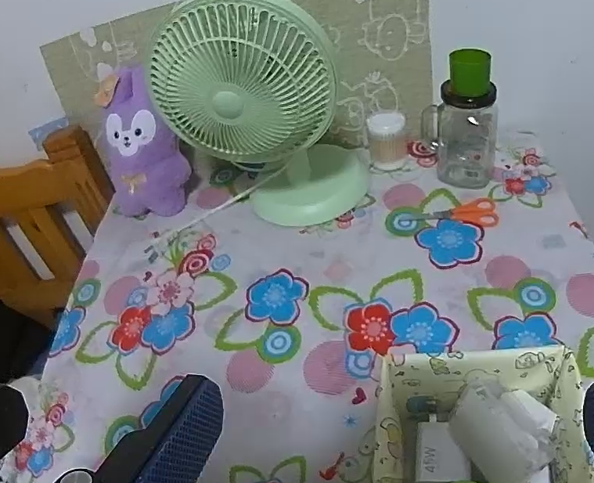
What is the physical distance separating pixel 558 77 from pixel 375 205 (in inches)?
14.41

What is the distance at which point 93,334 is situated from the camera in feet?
1.926

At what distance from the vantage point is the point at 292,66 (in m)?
0.452

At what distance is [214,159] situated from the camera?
790mm

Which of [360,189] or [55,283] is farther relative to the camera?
[55,283]

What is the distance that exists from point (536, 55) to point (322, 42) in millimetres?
390

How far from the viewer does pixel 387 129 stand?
25.75 inches

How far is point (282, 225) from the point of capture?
65.7cm

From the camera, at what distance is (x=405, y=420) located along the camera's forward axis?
0.402 metres

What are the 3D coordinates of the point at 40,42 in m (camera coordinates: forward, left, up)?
(0.647, 0.426, 0.308)

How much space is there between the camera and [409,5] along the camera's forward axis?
1.971 ft

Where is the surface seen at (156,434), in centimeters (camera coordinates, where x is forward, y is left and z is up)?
(9.6, 3.2, -4.1)

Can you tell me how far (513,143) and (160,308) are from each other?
1.873 ft

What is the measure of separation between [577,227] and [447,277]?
19.1 cm

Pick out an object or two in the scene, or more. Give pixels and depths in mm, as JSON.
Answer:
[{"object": "table", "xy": [327, 277], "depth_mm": 571}, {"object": "white charger", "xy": [442, 455], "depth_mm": 349}, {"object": "green desk fan", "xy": [249, 89], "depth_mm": 467}]

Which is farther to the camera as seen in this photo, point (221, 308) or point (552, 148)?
point (552, 148)

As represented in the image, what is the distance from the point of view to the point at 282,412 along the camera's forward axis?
455 millimetres

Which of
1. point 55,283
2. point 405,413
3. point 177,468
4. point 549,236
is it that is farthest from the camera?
point 55,283
